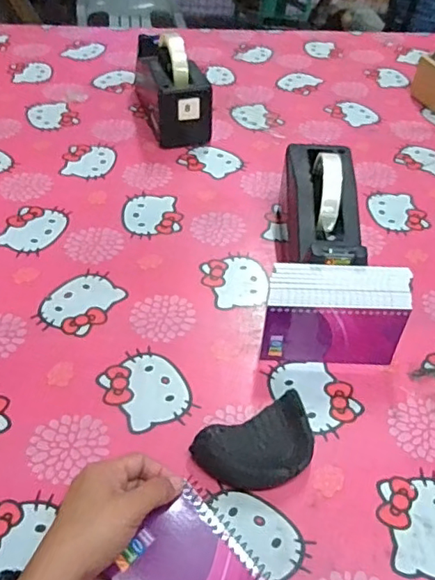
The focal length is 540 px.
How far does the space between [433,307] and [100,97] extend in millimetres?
623

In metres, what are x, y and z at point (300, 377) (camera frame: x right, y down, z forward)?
(0.081, 0.084, 0.521)

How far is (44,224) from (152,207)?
0.134 m

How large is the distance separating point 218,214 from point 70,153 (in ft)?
0.804

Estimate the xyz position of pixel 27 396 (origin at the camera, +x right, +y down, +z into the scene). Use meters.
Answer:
(-0.173, 0.097, 0.502)

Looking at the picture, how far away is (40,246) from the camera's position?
2.093 feet

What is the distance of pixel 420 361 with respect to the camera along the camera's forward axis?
0.538 m

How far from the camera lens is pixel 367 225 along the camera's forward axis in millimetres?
682

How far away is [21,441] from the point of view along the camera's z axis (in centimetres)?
47.2

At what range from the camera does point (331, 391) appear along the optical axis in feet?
1.685

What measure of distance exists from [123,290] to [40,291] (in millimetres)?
89

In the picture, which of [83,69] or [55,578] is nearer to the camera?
[55,578]

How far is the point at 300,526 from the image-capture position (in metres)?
0.429

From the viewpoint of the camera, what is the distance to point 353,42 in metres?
1.082

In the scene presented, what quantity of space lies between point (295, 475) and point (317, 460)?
0.114ft

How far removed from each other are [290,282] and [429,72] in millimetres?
598

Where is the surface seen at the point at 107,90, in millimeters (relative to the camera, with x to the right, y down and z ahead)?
(-184, -339, 907)

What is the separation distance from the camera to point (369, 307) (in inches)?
19.05

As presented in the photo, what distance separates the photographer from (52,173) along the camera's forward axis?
0.737m
